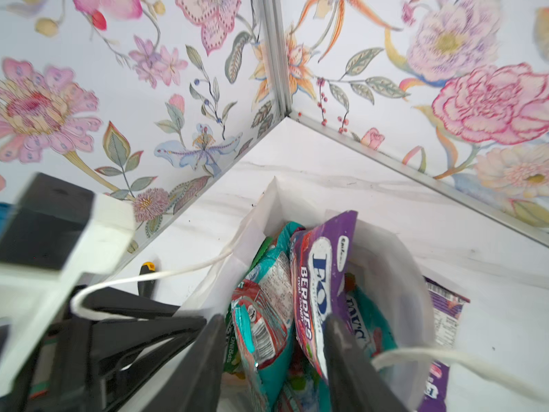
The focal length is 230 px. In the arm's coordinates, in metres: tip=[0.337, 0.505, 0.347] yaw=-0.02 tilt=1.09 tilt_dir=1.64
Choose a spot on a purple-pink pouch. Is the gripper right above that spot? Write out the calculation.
Purple-pink pouch: pixel (316, 253)
Going straight down, the gripper lands at: (298, 353)
Gap right in the image: about 0.025 m
Gap up in the image: about 0.057 m
Image right, in the arm's axes = (cos(yaw), sin(yaw)) = (cos(-0.02), sin(-0.02)) = (1.000, -0.020)
Image up, in the arm's axes = (-sin(yaw), cos(yaw)) = (0.020, 1.000)
Move = gap right * image right + gap up * image up = 0.025 * (1.000, -0.020) + 0.057 * (0.020, 1.000) = (0.026, 0.057) m
New position = tip + move = (0.337, 0.505) + (0.026, 0.057) = (0.363, 0.562) m
Length of the move = sqrt(0.026^2 + 0.057^2) = 0.063 m
Lined up (within 0.02 m)? 0.063 >= 0.02, so no
